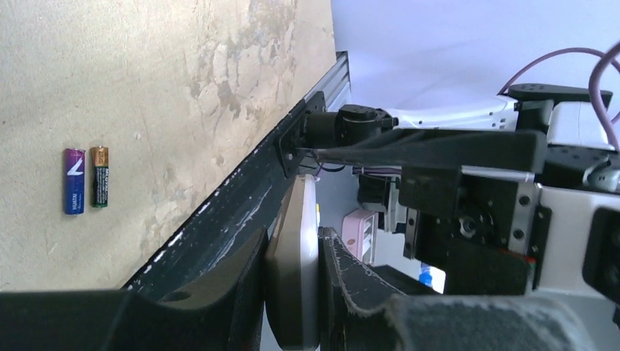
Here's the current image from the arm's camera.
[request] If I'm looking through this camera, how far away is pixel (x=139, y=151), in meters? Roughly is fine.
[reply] 0.25 meters
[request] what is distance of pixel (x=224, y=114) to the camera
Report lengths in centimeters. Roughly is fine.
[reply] 35 centimeters
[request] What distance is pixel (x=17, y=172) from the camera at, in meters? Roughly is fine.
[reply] 0.18 meters
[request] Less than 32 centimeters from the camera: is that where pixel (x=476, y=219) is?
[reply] yes
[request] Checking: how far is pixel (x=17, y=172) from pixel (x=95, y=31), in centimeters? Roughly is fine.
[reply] 11 centimeters
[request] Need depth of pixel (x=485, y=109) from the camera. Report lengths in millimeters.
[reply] 469 millimeters
